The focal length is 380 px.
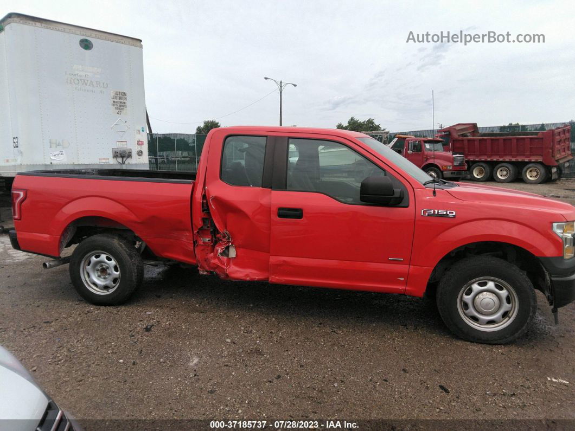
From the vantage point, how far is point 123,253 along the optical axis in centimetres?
404

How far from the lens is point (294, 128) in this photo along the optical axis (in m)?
3.80

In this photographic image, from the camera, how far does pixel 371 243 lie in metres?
3.43

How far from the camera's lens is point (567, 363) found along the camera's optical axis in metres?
3.13

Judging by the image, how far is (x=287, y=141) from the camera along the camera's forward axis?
147 inches

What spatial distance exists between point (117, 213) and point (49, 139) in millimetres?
4873

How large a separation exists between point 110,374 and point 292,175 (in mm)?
2250

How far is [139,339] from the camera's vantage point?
11.4ft

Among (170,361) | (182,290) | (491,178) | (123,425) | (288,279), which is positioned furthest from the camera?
(491,178)

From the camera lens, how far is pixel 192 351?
3270mm

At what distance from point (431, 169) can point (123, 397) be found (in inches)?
712

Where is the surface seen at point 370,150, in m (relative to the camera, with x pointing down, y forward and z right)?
(-0.60, 3.56, 0.77)

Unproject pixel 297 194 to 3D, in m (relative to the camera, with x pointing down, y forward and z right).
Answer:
(-0.19, 3.57, 0.09)

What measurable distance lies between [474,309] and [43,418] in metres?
3.20

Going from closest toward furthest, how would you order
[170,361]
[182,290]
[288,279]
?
[170,361]
[288,279]
[182,290]

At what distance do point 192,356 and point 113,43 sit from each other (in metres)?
7.54

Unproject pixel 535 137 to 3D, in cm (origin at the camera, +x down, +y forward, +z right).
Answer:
(-362, 1773, 1148)

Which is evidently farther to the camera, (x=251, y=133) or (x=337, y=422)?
(x=251, y=133)

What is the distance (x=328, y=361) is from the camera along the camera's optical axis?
10.3 ft

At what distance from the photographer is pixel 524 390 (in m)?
2.79

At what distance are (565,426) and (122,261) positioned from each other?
3940 millimetres

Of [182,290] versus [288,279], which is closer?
[288,279]

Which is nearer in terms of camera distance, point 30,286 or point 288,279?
point 288,279
